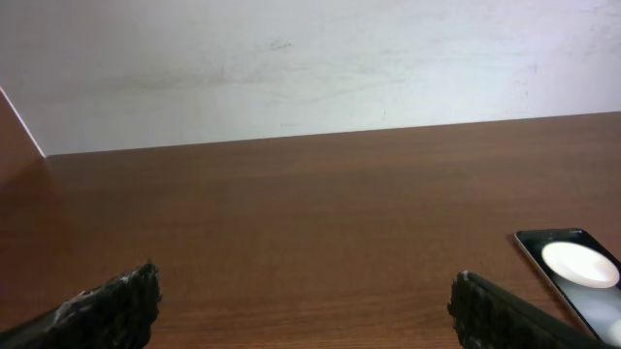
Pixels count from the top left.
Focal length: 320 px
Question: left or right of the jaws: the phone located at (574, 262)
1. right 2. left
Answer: 1

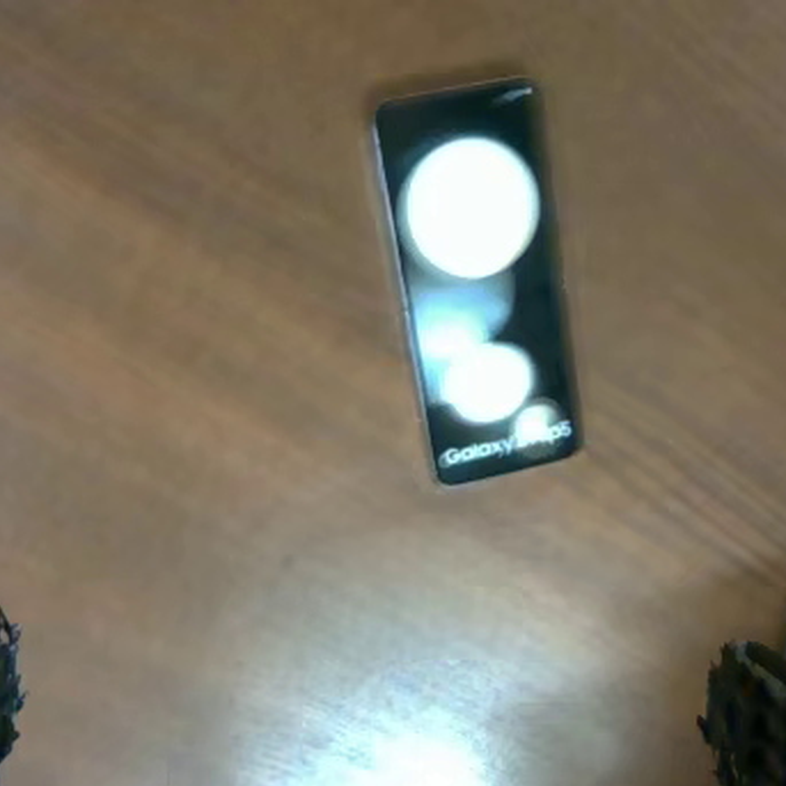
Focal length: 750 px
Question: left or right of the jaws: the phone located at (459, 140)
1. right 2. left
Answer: 1

